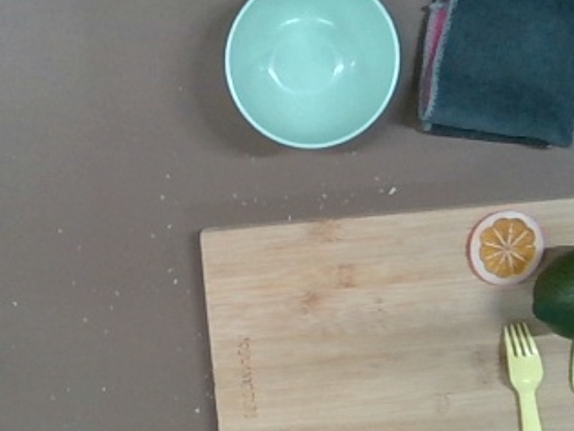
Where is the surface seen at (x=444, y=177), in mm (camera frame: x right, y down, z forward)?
(120, -30, 562)

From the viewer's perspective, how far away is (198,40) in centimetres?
52.7

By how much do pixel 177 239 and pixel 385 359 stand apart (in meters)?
0.190

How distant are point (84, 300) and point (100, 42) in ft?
0.669

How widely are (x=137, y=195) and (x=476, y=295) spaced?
0.902 ft

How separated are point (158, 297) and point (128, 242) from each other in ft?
0.166

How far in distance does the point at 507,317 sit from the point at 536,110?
16.1 centimetres

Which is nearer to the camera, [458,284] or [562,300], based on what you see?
[562,300]

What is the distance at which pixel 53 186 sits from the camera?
535mm

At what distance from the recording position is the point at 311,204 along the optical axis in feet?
1.824

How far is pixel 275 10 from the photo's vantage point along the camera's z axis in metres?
0.499

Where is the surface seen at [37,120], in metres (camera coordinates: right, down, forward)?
(-0.194, -0.073, 0.525)

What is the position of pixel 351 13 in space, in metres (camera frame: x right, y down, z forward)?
(0.044, -0.142, 0.498)

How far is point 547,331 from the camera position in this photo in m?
0.574

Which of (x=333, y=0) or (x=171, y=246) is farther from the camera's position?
(x=171, y=246)

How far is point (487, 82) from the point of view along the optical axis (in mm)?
533

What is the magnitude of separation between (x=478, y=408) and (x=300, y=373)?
0.145 m

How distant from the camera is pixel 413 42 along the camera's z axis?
0.542 m

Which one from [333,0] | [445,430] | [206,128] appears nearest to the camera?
[333,0]

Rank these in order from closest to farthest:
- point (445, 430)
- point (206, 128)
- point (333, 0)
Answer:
point (333, 0)
point (206, 128)
point (445, 430)

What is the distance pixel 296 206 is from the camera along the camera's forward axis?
55.5 cm

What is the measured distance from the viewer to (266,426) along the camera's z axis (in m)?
0.570

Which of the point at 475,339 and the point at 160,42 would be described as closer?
the point at 160,42
